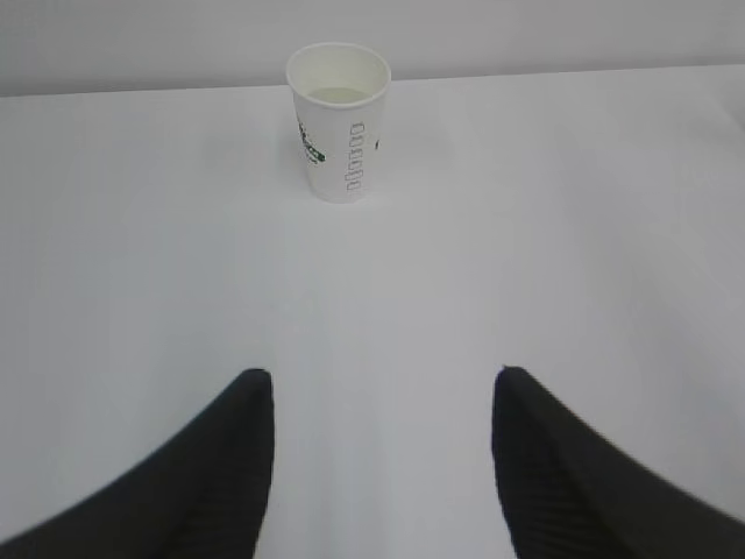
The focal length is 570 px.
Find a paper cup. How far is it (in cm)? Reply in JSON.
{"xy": [340, 80], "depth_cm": 50.0}
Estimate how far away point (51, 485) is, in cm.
35.4
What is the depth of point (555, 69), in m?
0.701
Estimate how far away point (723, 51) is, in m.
0.700
